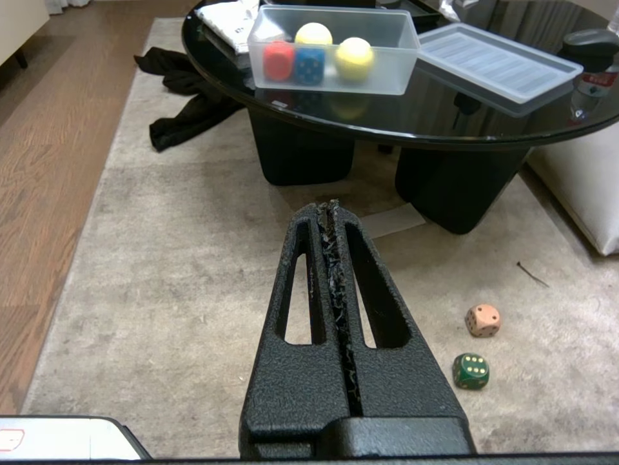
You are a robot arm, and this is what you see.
The spot at (20,68) or the spot at (63,233): which one is farther away from the camera?
Answer: the spot at (20,68)
What distance is the spot at (102,237) from the camera at? No need to be exact. Write numbers in words.
Answer: nine hundred seventy-nine millimetres
In this image, is the rug at pixel (180,290) over 390 millimetres away from the camera?
Answer: yes
Depth-wise, which is further back, the spot at (152,262) or the spot at (438,75)?
Answer: the spot at (152,262)
Distance of the spot at (184,425) from the lens? No need to be exact. Write numbers in words.
Answer: six hundred ninety millimetres
What's the camera's distance to the spot at (182,239)? No need to be exact. Write numbers in words.
Answer: nine hundred eighty-eight millimetres
Can you measure the spot at (438,75) to the rug at pixel (180,290)? No need to be exact. Write numbers in words.
Answer: six hundred forty-eight millimetres
